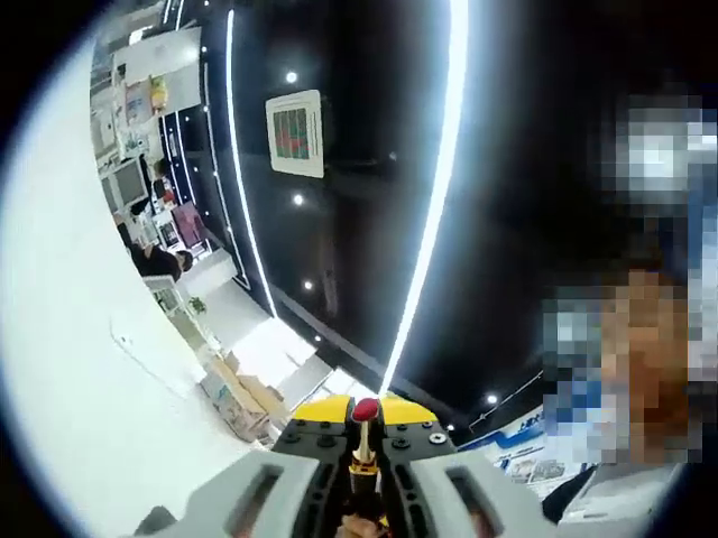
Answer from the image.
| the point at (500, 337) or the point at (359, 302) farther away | the point at (359, 302) |
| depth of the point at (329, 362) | 5.45 m |
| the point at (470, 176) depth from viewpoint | 1.70 m |
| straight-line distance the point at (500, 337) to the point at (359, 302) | 1.99 m |
